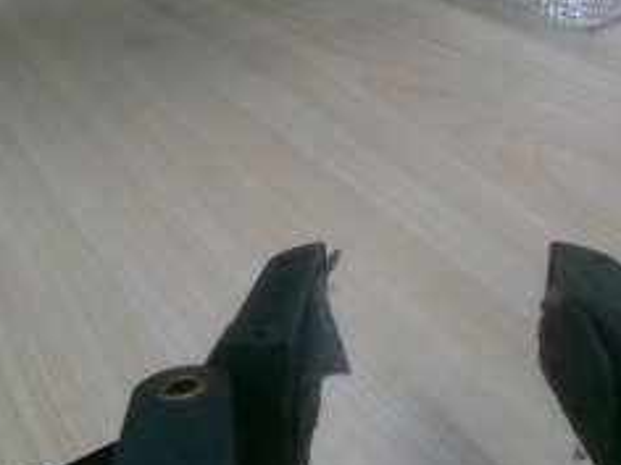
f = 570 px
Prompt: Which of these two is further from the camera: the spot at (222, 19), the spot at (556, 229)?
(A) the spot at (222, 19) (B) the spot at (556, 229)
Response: A

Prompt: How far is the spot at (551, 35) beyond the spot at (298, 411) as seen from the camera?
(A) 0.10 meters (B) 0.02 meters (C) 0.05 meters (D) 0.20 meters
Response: D

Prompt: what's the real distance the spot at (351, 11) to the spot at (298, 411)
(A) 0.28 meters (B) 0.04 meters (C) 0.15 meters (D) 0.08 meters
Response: A

